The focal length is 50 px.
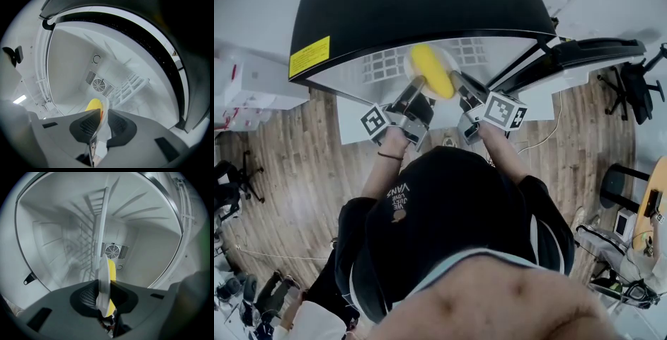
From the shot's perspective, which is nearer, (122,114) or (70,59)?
(122,114)

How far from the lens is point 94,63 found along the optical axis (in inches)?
10.45

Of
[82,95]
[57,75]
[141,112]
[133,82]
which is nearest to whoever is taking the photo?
[133,82]

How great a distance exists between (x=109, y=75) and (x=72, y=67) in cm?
18.9

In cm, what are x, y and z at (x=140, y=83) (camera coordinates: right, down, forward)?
(7.5, -0.1, 8.6)

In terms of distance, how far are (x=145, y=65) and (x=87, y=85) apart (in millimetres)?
338

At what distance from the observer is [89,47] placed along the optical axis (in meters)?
0.192

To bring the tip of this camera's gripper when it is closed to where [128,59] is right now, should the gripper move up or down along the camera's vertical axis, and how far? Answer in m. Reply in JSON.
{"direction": "up", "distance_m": 0.091}

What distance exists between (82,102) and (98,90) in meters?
0.156

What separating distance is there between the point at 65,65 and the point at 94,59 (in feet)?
0.503

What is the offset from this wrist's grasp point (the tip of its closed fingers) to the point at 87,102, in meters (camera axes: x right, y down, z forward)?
(-0.117, 0.091, 0.252)

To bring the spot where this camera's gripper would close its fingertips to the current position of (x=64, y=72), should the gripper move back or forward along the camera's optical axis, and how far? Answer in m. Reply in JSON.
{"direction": "forward", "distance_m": 0.069}

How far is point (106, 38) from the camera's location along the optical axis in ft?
0.143

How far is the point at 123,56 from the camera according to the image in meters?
0.068

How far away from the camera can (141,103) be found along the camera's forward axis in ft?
0.728

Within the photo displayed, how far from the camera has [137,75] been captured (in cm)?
11.4

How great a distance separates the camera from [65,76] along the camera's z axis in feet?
0.653

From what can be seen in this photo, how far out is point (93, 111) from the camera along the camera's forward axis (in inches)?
3.55

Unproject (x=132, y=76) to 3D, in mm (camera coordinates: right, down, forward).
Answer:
(93, -23, 143)

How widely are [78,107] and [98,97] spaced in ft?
0.510

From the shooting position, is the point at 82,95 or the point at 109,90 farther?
the point at 82,95

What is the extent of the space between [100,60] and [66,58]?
16.3 centimetres

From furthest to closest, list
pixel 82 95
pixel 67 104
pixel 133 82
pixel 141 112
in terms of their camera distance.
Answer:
pixel 82 95 > pixel 67 104 > pixel 141 112 > pixel 133 82

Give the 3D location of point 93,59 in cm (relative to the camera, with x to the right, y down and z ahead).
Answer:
(-5.3, -13.7, 25.8)

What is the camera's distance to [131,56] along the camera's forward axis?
0.161 ft

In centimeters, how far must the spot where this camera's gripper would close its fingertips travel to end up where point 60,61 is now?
19.5

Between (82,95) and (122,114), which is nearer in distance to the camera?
(122,114)
